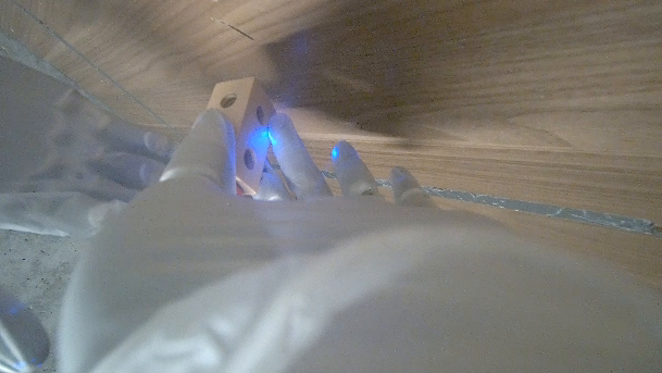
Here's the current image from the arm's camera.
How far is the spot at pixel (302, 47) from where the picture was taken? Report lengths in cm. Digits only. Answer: 17.4
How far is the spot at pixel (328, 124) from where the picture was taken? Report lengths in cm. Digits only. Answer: 23.9
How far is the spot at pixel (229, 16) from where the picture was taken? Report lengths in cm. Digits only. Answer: 17.9
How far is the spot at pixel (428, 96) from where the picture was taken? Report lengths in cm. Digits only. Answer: 16.5
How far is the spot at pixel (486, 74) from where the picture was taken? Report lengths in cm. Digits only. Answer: 13.8
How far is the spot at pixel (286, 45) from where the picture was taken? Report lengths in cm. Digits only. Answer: 17.8
